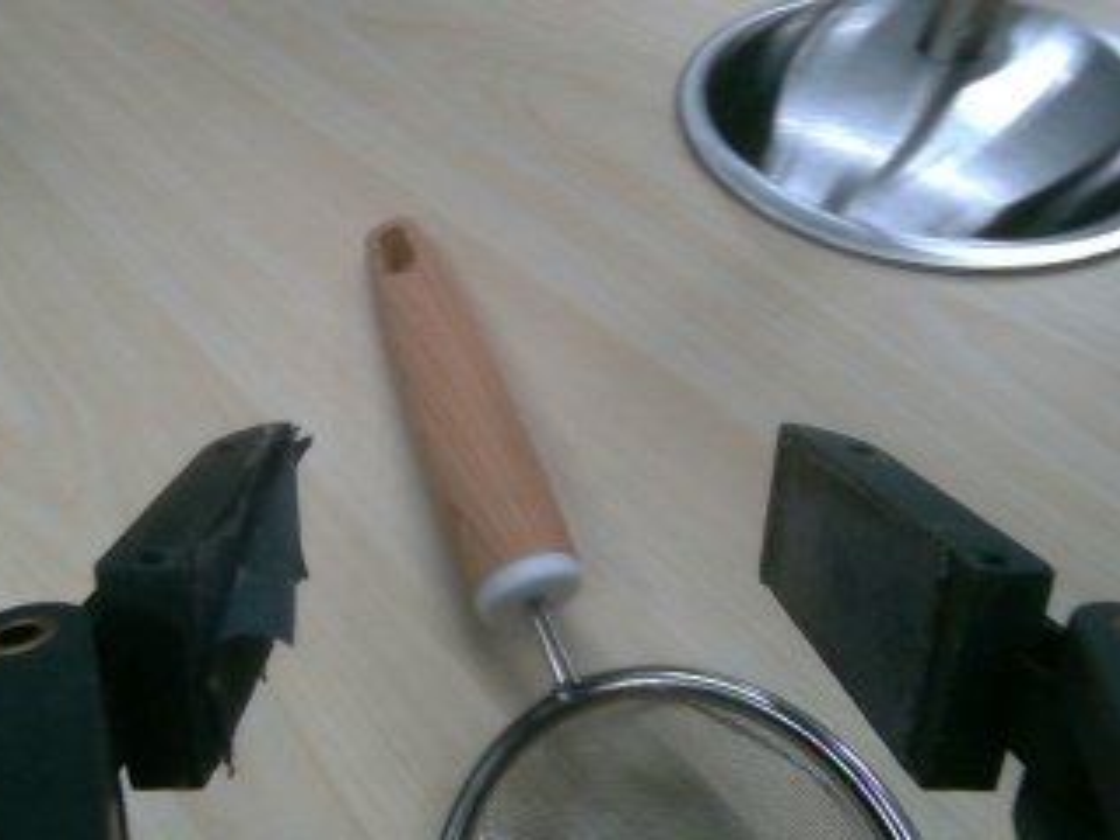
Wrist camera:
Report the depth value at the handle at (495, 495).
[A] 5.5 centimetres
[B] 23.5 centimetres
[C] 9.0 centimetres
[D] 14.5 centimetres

D

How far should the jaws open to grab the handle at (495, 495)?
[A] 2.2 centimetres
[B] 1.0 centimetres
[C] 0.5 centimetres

A

